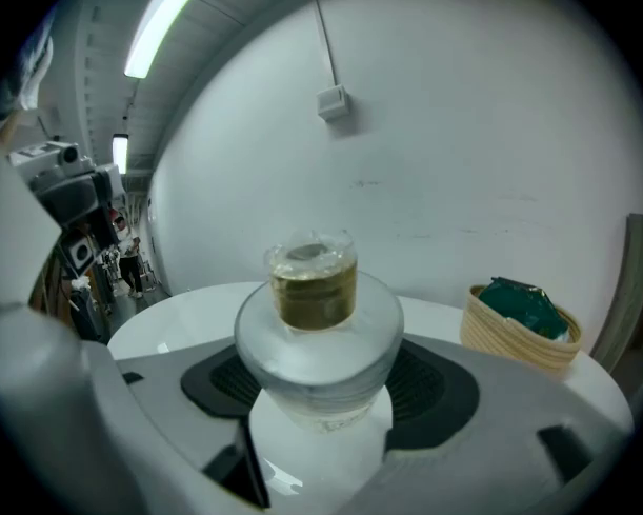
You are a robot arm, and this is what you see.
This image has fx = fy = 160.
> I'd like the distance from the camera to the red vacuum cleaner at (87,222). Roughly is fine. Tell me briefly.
I'd need a view that shows the red vacuum cleaner, and this one doesn't.
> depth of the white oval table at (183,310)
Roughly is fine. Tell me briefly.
The white oval table at (183,310) sits about 17 inches away.
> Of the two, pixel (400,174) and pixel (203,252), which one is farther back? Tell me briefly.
pixel (203,252)
